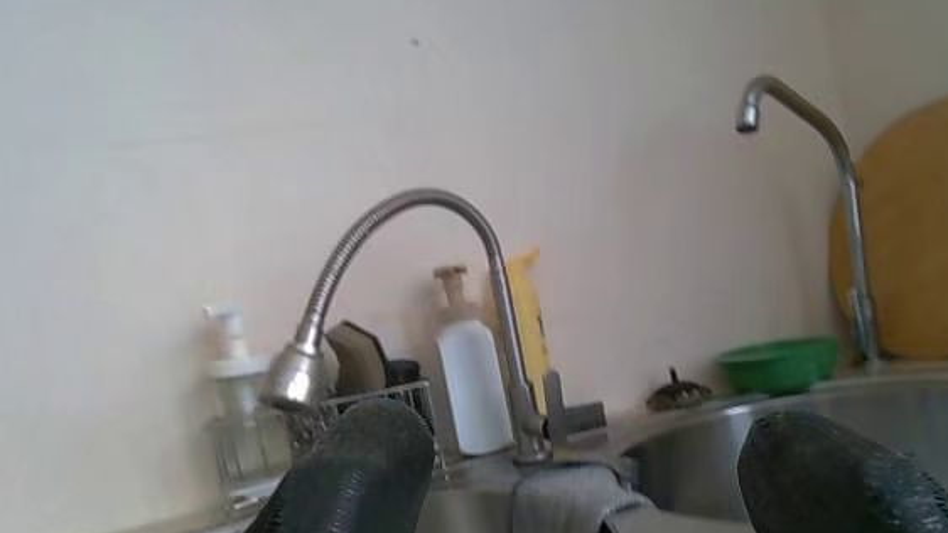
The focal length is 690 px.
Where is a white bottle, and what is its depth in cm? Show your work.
Position in the image: (466, 343)
Endpoints: (450, 267), (489, 452)
Size in the image = √((489 − 450)² + (452 − 267)²) = 189 px
Actual size ≈ 19.0 cm
Depth = focal length × actual size / size in the image = 690 × 19.0 / 189 = 69.4 cm
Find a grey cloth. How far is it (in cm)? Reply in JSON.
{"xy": [564, 505], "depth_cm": 51.3}
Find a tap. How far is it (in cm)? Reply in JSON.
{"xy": [763, 86], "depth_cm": 69.6}
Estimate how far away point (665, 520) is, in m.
0.436
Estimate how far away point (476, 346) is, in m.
0.677
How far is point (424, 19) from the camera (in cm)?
74.8
